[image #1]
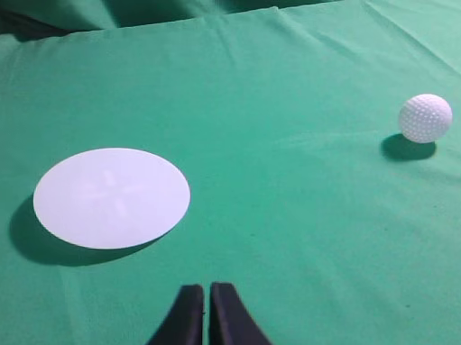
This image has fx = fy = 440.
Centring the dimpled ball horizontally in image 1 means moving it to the left.
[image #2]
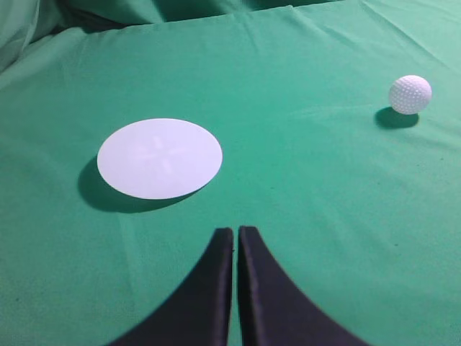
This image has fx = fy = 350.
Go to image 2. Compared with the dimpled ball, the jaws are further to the left in the image.
